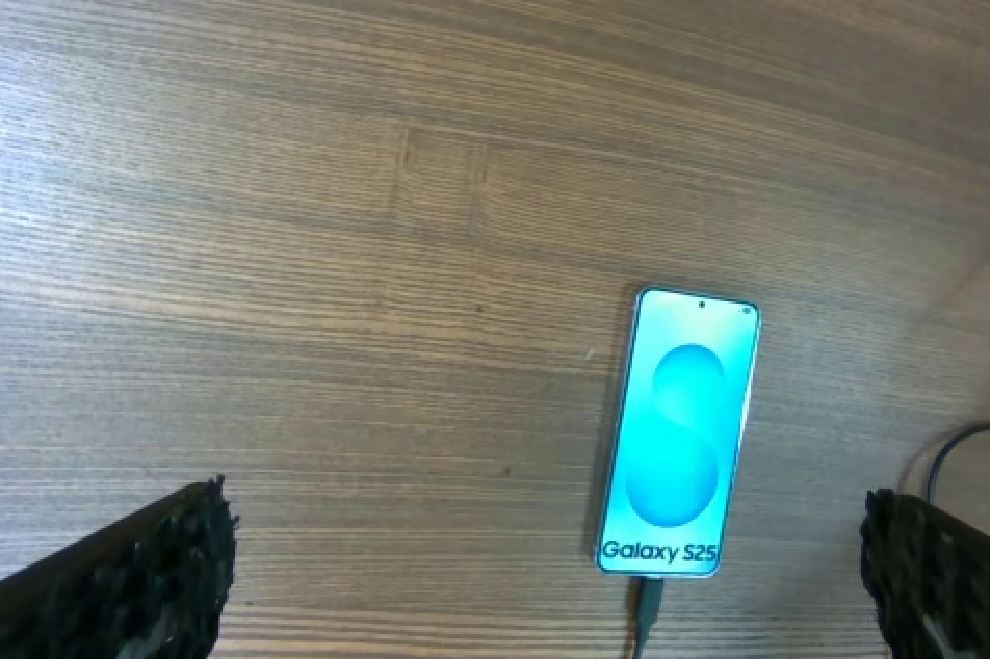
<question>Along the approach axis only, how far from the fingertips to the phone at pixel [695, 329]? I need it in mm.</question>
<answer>228 millimetres</answer>
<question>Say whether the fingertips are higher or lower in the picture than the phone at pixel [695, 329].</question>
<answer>lower</answer>
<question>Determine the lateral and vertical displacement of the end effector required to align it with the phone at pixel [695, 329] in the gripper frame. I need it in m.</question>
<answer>right 0.069 metres / down 0.098 metres</answer>
